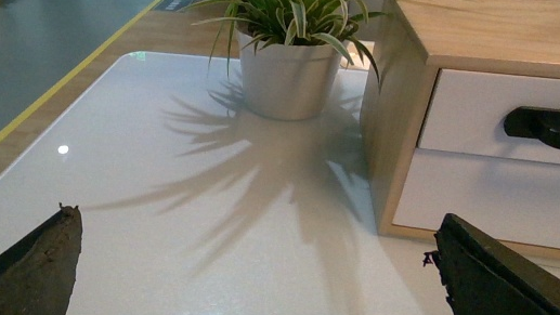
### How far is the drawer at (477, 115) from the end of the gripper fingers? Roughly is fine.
It's 14 inches.

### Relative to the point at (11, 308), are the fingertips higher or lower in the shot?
In the shot, the fingertips appear higher than the point at (11, 308).

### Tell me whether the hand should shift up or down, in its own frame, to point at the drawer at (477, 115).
Shift down.

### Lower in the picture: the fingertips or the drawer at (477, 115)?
The fingertips are lower in the picture.

